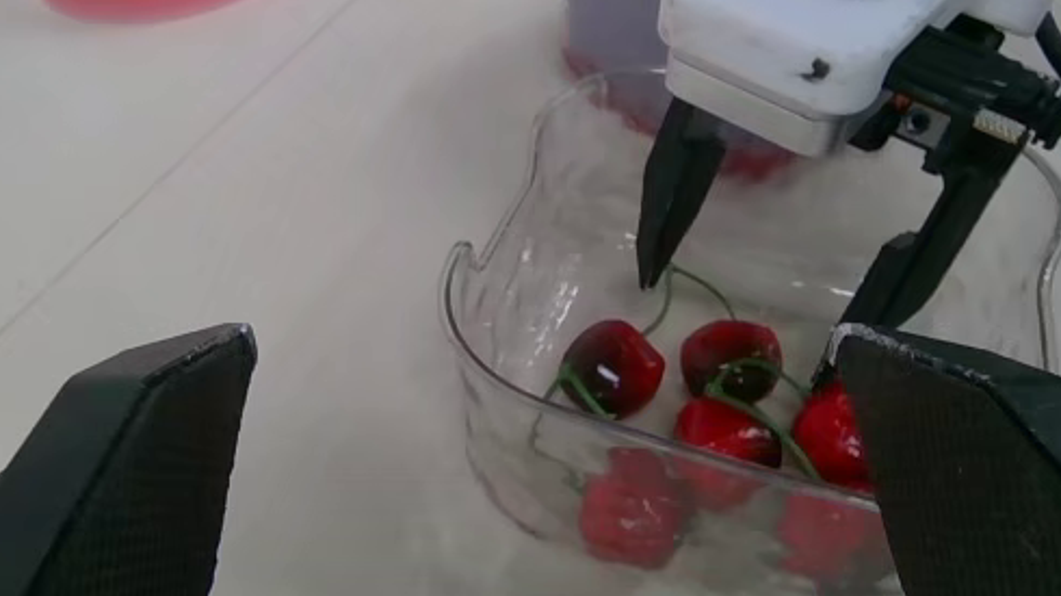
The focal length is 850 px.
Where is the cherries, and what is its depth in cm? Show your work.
Position in the image: (616, 365)
Edge pixels: (574, 343), (650, 400)
Span in pixels = √((650 - 574)² + (400 - 343)²) = 95 px
Physical span ≈ 2.9 cm
Depth = focal length × physical span / span in pixels = 850 × 2.9 / 95 = 25.9 cm
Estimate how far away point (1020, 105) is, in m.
0.165
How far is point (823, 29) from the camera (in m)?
0.152
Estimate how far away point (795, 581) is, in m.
0.221
